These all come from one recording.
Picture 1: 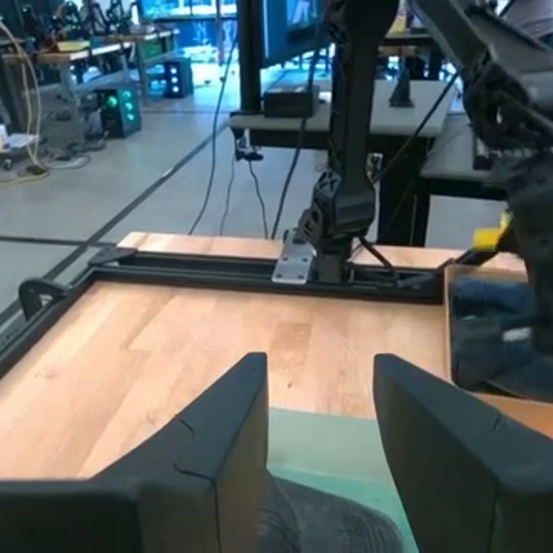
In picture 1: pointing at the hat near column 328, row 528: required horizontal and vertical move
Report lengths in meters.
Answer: Move 0.031 metres right and 0.223 metres down to align with the hat near column 328, row 528.
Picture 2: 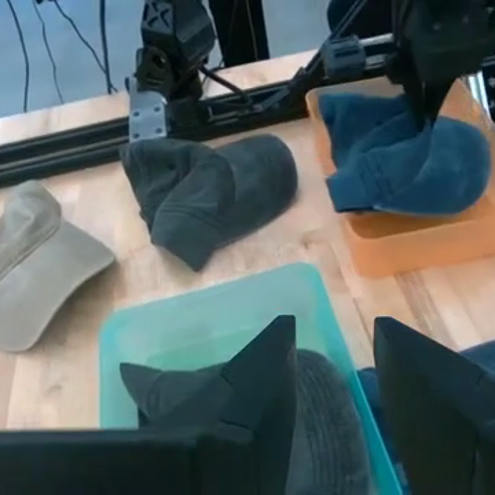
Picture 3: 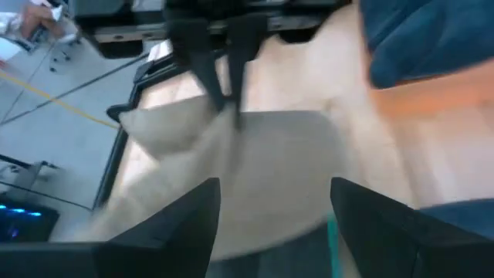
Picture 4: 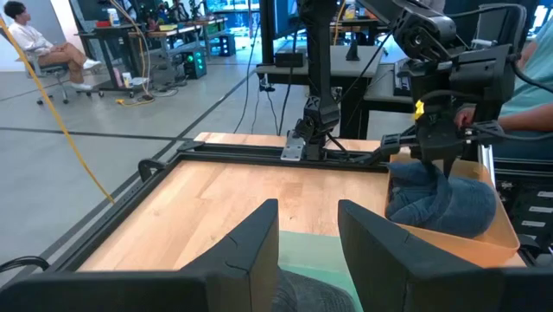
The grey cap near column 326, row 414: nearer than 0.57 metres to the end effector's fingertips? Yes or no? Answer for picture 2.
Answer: yes
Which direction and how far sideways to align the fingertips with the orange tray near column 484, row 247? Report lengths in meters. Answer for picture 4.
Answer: Close to 0.289 metres right.
